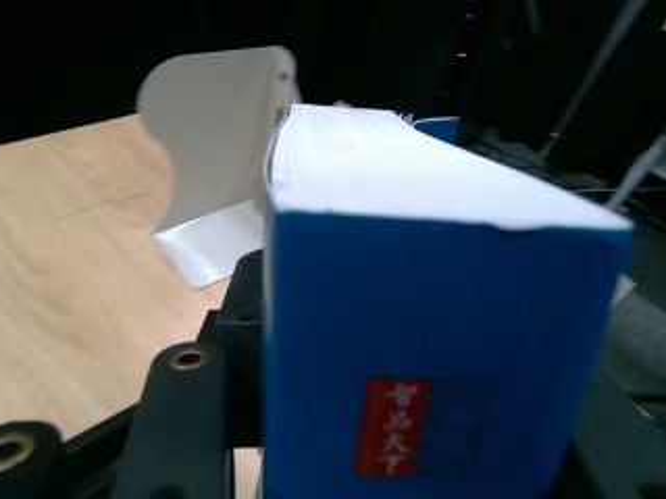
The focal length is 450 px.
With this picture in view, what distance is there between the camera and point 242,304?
8.7 cm

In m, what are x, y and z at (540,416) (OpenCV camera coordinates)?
(0.026, 0.021, 0.058)

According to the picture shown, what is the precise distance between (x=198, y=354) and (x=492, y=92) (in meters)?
1.754

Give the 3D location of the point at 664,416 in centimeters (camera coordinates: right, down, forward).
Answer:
(84.9, 43.0, 120.3)

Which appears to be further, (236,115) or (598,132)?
(598,132)

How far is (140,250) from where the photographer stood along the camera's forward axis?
0.427 metres

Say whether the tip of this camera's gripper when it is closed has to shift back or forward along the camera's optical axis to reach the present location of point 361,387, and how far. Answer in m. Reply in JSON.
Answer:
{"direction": "back", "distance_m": 0.056}

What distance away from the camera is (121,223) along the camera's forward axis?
0.447 meters

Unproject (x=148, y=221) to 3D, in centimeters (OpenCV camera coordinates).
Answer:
(-19.0, -2.9, 45.6)

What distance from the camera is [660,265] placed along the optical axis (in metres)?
1.679

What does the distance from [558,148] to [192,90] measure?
192.2cm

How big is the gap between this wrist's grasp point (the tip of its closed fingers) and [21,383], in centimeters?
32.0

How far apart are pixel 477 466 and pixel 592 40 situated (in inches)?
81.00

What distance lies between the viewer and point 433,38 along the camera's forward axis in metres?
1.536

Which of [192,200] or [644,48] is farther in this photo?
[644,48]

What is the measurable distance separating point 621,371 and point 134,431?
151.6cm

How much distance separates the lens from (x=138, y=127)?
1.869ft

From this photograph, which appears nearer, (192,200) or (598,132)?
(192,200)

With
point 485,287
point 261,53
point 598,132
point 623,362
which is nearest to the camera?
point 485,287

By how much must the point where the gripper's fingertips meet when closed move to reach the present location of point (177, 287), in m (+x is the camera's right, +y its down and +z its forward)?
(-0.144, 0.029, 0.292)

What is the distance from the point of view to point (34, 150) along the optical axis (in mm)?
501

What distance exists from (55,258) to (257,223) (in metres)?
0.196

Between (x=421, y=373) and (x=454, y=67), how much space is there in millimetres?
1869

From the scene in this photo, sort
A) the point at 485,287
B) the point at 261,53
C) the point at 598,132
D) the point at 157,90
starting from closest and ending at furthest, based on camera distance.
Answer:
1. the point at 485,287
2. the point at 157,90
3. the point at 261,53
4. the point at 598,132

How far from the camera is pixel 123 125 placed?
1.865ft

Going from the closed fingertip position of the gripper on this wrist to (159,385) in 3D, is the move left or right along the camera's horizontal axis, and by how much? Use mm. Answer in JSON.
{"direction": "left", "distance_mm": 30}

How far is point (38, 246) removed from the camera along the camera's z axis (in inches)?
15.97
